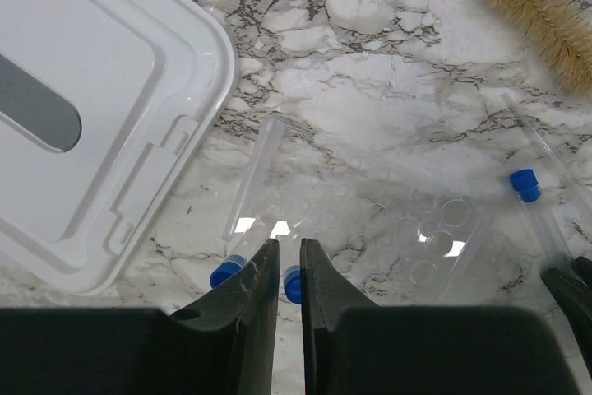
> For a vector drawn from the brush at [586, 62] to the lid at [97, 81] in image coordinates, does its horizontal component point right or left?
Left.
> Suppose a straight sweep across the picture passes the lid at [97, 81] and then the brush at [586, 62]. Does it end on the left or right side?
Right.
